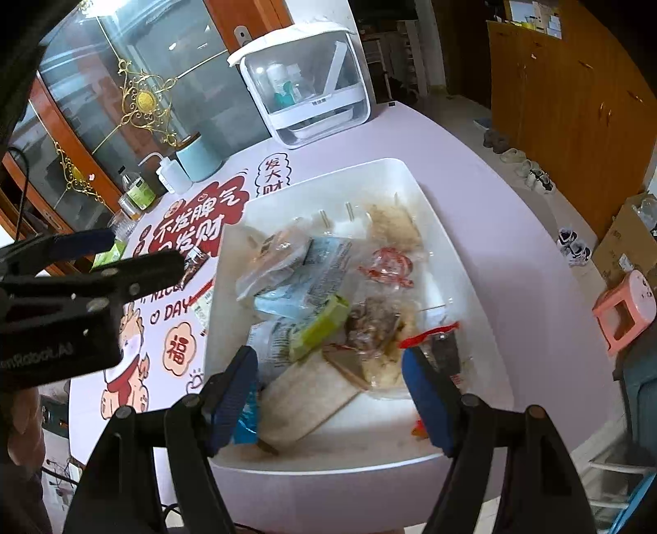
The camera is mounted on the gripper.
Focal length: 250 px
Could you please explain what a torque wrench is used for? A torque wrench is used to tighten a bolt or nut to a specific torque.
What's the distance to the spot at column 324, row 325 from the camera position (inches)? I'd estimate 8.1 inches.
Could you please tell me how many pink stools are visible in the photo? There is one pink stool.
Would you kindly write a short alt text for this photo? A white tub of assorted packets on a decorated table, with black gripper jaws in the foreground.
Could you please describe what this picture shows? Black gripper jaws with blue tips reach toward a white tub full of plastic-wrapped packets on a round-edged table, with wooden cabinets, shoes and a pink stool in the background.
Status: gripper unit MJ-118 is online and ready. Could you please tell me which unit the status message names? The status message names unit MJ-118.
